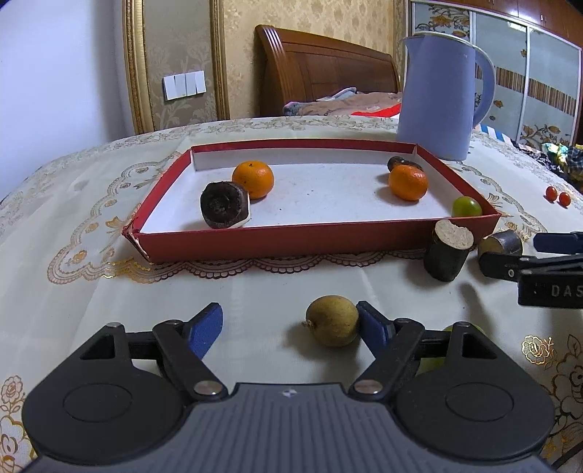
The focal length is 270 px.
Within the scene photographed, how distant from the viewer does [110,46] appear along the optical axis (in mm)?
583

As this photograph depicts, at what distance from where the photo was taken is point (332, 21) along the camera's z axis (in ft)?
4.340

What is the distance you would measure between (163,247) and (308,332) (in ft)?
0.384

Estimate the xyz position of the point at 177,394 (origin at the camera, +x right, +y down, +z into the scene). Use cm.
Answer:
(-2.7, 3.7, 5.5)

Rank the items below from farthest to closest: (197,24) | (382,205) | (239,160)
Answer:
(197,24)
(239,160)
(382,205)

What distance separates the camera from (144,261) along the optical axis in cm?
20.1

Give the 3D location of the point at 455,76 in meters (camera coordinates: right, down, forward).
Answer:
(0.281, -0.278, 0.332)

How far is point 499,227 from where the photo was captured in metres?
0.237

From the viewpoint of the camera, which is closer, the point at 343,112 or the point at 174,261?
the point at 174,261

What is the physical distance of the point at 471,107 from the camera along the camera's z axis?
14.43 inches

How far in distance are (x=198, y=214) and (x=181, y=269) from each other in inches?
2.99

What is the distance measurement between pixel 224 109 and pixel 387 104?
0.964m

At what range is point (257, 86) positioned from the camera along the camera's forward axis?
112.3 cm

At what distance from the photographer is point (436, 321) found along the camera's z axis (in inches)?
6.05

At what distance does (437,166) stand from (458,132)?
0.173m

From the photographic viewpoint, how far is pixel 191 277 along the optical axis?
0.620 feet

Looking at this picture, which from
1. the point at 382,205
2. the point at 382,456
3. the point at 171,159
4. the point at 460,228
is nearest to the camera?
the point at 382,456

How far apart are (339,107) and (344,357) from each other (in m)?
1.180

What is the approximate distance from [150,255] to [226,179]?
0.154m

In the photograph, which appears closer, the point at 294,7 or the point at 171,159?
the point at 171,159

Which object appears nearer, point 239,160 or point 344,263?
point 344,263

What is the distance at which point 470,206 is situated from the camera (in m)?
0.217

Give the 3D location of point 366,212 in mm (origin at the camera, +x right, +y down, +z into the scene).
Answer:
(75, -28, 254)
